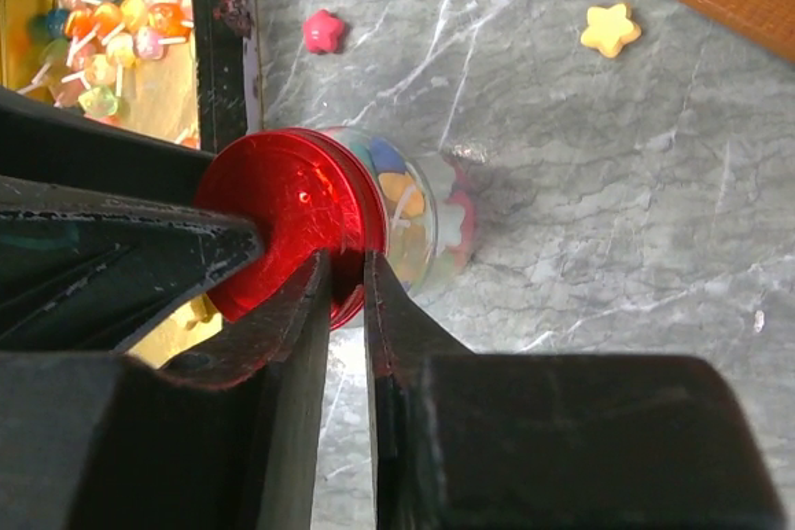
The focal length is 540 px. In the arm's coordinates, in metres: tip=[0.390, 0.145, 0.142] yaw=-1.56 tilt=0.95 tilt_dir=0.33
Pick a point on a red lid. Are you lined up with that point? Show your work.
Red lid: at (293, 180)
Going straight down, the gripper lands at: (346, 264)
Error right in the image ≈ -0.018 m
Error up in the image ≈ 0.023 m
Image right, in the arm's axes = (cos(yaw), sin(yaw)) = (cos(-1.56), sin(-1.56)) = (0.011, -1.000)
Image up, in the arm's axes = (-sin(yaw), cos(yaw)) = (1.000, 0.011)
Move = error right × image right + error up × image up = -0.018 × (0.011, -1.000) + 0.023 × (1.000, 0.011) = (0.023, 0.018) m
New position = tip + move = (0.390, 0.145) + (0.023, 0.018) = (0.413, 0.163) m
Length of the move = √(0.023² + 0.018²) = 0.029 m
Lined up (within 0.02 m)? 0.029 ≥ 0.02, so no
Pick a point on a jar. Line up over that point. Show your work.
Jar: at (335, 190)
Going straight down, the gripper lands at: (346, 264)
Error right in the image ≈ -0.004 m
Error up in the image ≈ 0.020 m
Image right, in the arm's axes = (cos(yaw), sin(yaw)) = (cos(-1.56), sin(-1.56)) = (0.011, -1.000)
Image up, in the arm's axes = (-sin(yaw), cos(yaw)) = (1.000, 0.011)
Move = error right × image right + error up × image up = -0.004 × (0.011, -1.000) + 0.020 × (1.000, 0.011) = (0.020, 0.004) m
New position = tip + move = (0.390, 0.145) + (0.020, 0.004) = (0.410, 0.149) m
Length of the move = √(0.020² + 0.004²) = 0.02040 m
Lined up before the move (within 0.02 m)? 0.02040 ≥ 0.02, so no
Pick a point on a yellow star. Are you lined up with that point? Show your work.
Yellow star: at (610, 29)
Going straight down, the gripper lands at: (346, 264)
Error right in the image ≈ 0.067 m
Error up in the image ≈ 0.091 m
Image right, in the arm's axes = (cos(yaw), sin(yaw)) = (cos(-1.56), sin(-1.56)) = (0.011, -1.000)
Image up, in the arm's axes = (-sin(yaw), cos(yaw)) = (1.000, 0.011)
Move = error right × image right + error up × image up = 0.067 × (0.011, -1.000) + 0.091 × (1.000, 0.011) = (0.092, -0.066) m
New position = tip + move = (0.390, 0.145) + (0.092, -0.066) = (0.482, 0.079) m
Length of the move = √(0.092² + (-0.066)²) = 0.113 m
Lined up (within 0.02 m)? 0.113 ≥ 0.02, so no
